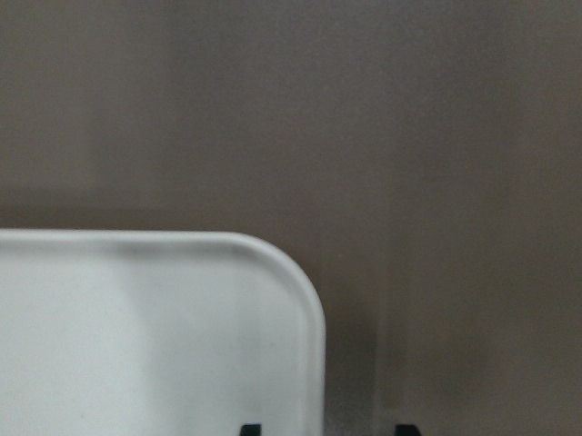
Give the 3D distance separating the surface at [285, 408] and the surface at [160, 205]. around 3.4 in
Give the 3D distance separating the surface at [331, 312] and the surface at [456, 324]. around 1.8 in
Give the 3D distance separating the surface at [171, 411] and the surface at [291, 25]. around 5.6 in
camera to the surface at [291, 25] distance pls around 5.3 in
From the camera, how far is the surface at [171, 411]? around 6.1 in
Find out if the surface at [160, 205] is farther than 10 in from the camera no
is the surface at [210, 47] further away than 3 in from cam yes
